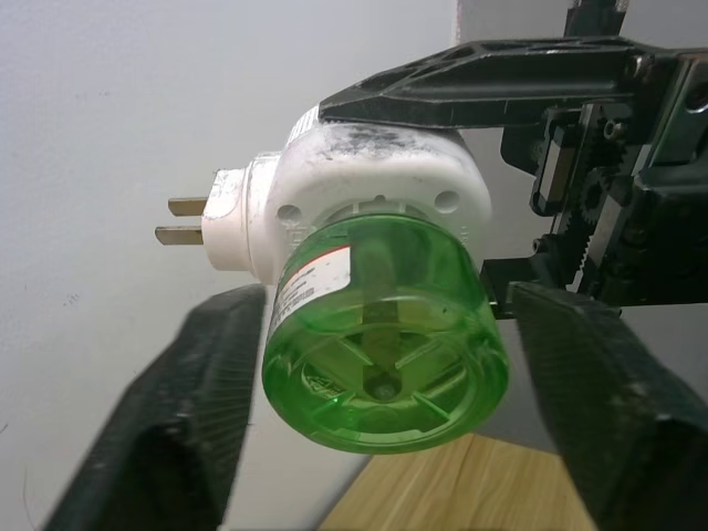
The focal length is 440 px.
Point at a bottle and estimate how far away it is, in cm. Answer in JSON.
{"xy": [384, 358], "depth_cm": 8.5}
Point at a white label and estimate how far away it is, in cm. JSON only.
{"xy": [325, 276], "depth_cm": 8.5}
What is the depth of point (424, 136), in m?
0.10
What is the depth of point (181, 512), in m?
0.06
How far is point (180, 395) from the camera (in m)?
0.06
